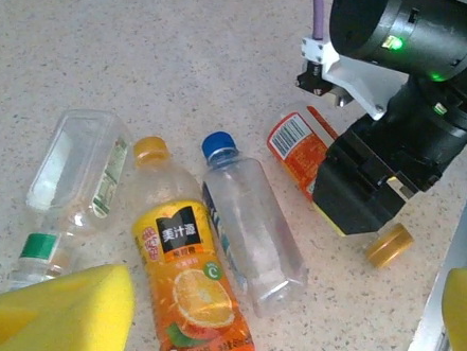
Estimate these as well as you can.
what vertical direction in the picture gets the gripper away from the orange-capped bottle located at (x=201, y=327), down or up? up
Someone wants to drag the orange cap located at (x=149, y=148) to the blue-capped bottle located at (x=261, y=249). Do they drag it right or left in the picture? right
What's the sideways direction that gets the gripper in line with the orange-capped bottle located at (x=201, y=327)? left
